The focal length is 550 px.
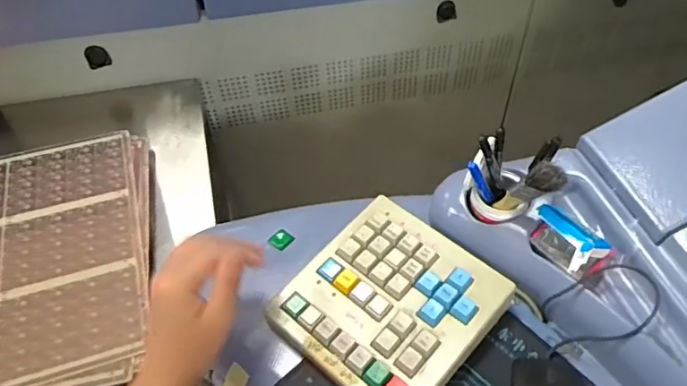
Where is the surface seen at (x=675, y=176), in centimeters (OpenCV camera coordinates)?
(29.5, -1.4, 46.8)

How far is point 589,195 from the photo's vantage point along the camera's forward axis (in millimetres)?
490

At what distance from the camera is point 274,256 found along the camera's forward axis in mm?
552

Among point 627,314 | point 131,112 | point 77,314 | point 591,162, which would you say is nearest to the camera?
point 627,314

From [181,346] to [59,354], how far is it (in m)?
0.24

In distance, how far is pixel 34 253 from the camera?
665mm

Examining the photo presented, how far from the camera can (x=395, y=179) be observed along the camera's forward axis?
116.3 centimetres

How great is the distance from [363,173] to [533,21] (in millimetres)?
437

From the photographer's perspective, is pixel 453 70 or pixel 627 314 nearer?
pixel 627 314

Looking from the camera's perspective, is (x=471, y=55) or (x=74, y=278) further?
(x=471, y=55)

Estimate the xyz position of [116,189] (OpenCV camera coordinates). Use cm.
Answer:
(-28.3, -0.5, 72.2)

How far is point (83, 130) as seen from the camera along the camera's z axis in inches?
35.91

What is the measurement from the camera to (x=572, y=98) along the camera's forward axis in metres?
1.12

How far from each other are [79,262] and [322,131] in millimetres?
509

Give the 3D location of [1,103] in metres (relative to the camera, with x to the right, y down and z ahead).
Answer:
(-0.531, -0.141, 0.910)

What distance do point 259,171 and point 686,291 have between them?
2.599ft

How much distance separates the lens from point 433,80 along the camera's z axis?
3.332 ft

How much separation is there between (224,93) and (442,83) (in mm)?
396

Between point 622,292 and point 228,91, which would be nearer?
point 622,292

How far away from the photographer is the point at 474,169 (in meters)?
0.48

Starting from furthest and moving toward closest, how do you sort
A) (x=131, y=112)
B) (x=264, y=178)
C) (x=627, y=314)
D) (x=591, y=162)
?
(x=264, y=178) > (x=131, y=112) > (x=591, y=162) > (x=627, y=314)

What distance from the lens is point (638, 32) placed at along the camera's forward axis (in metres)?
1.00

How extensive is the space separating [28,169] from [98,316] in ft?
0.83
